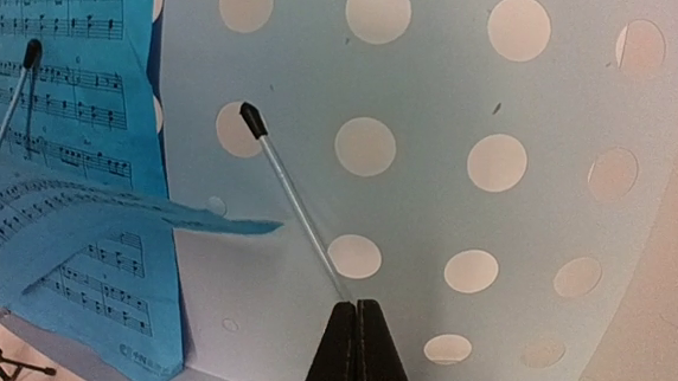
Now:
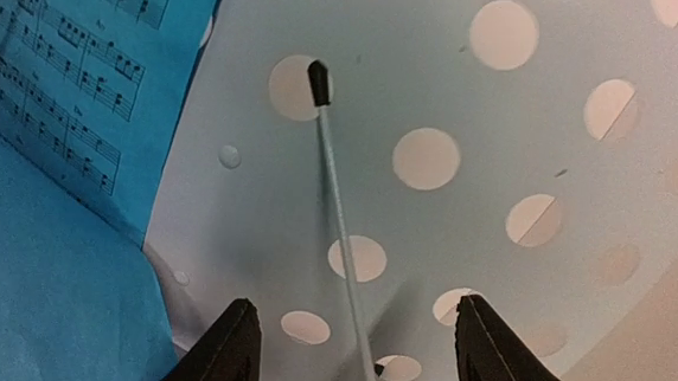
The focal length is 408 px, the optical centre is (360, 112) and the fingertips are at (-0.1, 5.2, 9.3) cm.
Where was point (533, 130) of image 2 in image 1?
[448, 80]
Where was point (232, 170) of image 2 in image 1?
[224, 216]
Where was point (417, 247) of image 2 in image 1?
[399, 227]
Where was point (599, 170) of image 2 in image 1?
[535, 90]
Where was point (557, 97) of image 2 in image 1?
[455, 41]
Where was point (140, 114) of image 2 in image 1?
[140, 200]
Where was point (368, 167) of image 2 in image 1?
[321, 173]
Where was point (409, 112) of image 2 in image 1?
[331, 113]
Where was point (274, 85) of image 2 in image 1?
[222, 135]
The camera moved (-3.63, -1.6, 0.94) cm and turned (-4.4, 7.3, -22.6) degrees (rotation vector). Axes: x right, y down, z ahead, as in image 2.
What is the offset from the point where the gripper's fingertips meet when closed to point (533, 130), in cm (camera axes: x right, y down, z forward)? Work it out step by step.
In image 1: (448, 80)
Lens distortion: too large to triangulate
Depth by eye: about 11.3 cm
Right of the camera: about 5.1 cm
Down from the camera: about 0.6 cm
Offset = (right, down, depth) - fingertips = (5.1, 0.6, 11.3) - (-0.1, 5.2, 9.3) = (5.2, -4.6, 2.0) cm
Would closing now pinch that exact spot? no
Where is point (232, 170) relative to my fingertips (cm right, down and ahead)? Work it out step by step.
In image 1: (224, 216)
Lens distortion: too large to triangulate
Depth by eye: about 12.8 cm
Right of the camera: about -4.2 cm
Down from the camera: about 1.9 cm
Offset = (right, down, depth) - fingertips = (-4.2, 1.9, 12.8) - (-0.1, 5.2, 9.3) = (-4.1, -3.3, 3.5) cm
Would closing now pinch that exact spot? no
